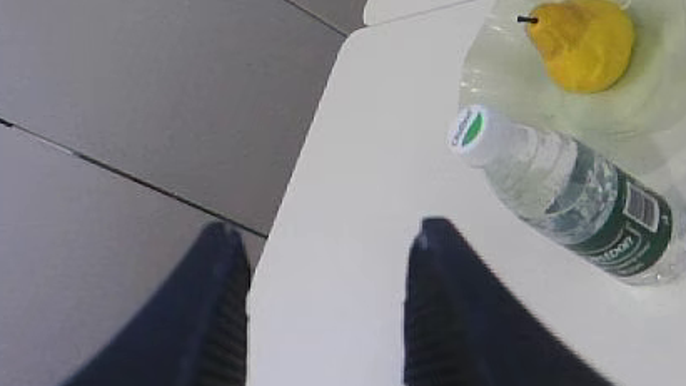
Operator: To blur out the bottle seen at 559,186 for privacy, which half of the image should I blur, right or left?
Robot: right
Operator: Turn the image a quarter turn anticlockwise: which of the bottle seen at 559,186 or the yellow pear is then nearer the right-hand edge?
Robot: the bottle
